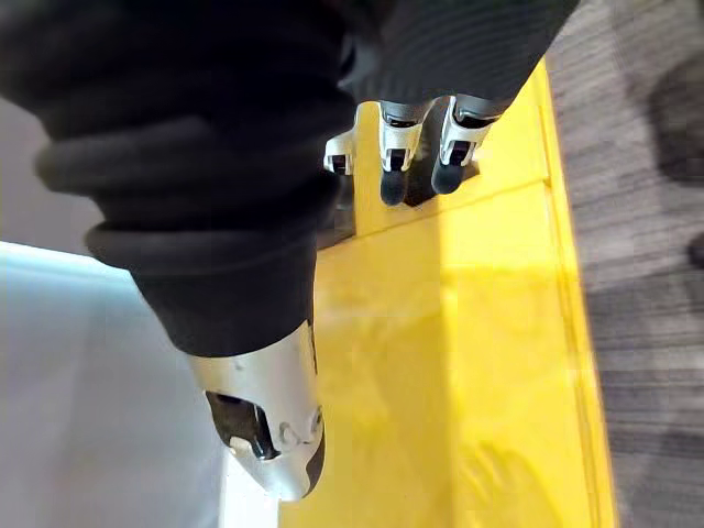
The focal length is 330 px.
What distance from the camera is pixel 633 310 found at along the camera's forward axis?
0.625 m

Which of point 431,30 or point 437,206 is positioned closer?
point 431,30

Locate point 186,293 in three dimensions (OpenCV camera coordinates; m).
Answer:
(-0.026, 0.003, 0.055)

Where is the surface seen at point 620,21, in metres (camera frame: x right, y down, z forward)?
(0.566, -0.520, 0.671)

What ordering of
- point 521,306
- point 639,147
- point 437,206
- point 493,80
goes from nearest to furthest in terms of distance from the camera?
point 493,80
point 521,306
point 437,206
point 639,147

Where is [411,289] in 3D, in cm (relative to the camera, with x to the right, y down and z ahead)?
(9.9, 2.0, 48.6)

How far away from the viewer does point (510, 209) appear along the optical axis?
41.2 cm

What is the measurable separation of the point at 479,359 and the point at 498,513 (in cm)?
16.7

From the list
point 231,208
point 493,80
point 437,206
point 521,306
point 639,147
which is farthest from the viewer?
point 639,147

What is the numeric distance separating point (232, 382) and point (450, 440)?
1.401 ft

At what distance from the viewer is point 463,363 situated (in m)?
0.421

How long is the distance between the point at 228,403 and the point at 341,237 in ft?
1.783

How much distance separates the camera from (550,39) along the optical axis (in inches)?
2.46

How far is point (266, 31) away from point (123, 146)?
0.023m

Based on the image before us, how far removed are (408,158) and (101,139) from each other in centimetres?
16.2

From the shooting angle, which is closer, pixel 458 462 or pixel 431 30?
pixel 431 30

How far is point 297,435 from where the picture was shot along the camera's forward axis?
7.0 cm

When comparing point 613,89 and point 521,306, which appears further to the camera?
point 613,89

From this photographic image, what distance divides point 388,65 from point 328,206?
2.8 centimetres

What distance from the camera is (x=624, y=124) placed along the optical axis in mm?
655

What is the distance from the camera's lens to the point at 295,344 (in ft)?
0.219

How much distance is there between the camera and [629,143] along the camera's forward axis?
0.647 m

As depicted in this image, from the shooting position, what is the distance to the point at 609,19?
688 millimetres
